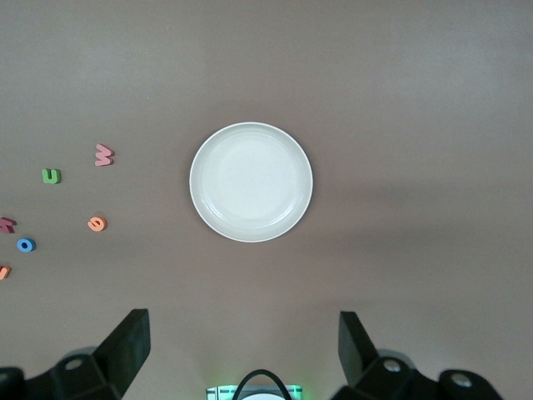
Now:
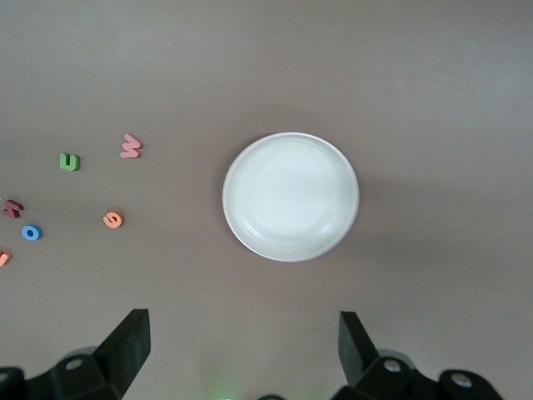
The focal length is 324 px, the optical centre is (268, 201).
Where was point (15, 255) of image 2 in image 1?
[14, 268]
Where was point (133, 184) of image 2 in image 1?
[110, 189]
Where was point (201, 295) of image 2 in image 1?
[186, 285]
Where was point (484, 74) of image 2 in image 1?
[410, 48]
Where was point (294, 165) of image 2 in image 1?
[251, 153]
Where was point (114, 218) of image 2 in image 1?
[97, 222]
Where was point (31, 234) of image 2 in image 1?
[25, 246]
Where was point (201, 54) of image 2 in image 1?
[153, 65]
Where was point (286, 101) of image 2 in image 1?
[235, 96]
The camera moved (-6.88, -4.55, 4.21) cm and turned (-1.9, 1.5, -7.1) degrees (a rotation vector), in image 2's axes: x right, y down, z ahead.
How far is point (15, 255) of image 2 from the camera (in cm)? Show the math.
In image 1: (14, 268)
Lens distortion: small
Corrected for the turn = (14, 268) rotated by (1.9, -1.5, 7.1) degrees = (-5, 225)
Shift in y = 225 - 255 = -30 px
Pixels from centre = 225 - 201 = 24 px
Depth = (focal length * move down - pixels from centre * move ahead) / shift = (324 * (-4.55) - 24 * 4.21) / (-30) = (-1474.2 - 101.04) / (-30) = -1575.24 / (-30) = 52.5 cm
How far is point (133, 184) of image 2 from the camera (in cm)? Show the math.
In image 1: (110, 189)
Lens distortion: small
Corrected for the turn = (110, 189) rotated by (1.9, -1.5, 7.1) degrees = (102, 158)
Shift in x = 102 - 133 = -31 px
Pixels from centre = 102 - 268 = -166 px
Depth = (focal length * move right - pixels from centre * move ahead) / shift = (324 * (-6.88) - (-166) * 4.21) / (-31) = (-2229.12 - (-698.86)) / (-31) = -1530.26 / (-31) = 49.4 cm
